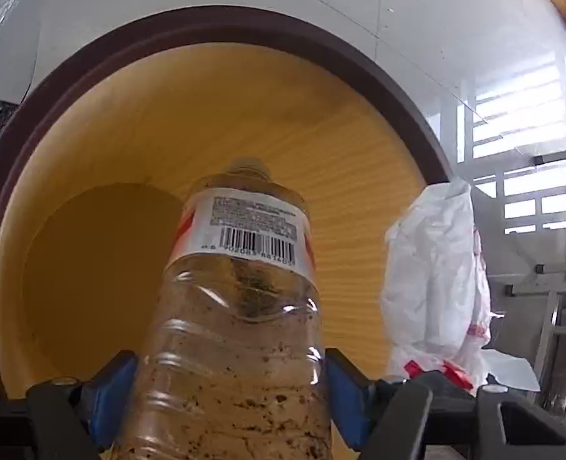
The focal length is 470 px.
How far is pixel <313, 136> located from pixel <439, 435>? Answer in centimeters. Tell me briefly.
About 22.2 centimetres apart.

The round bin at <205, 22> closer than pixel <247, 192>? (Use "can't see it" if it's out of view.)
no

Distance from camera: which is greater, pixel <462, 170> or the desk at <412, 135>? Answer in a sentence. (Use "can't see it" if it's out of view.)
can't see it

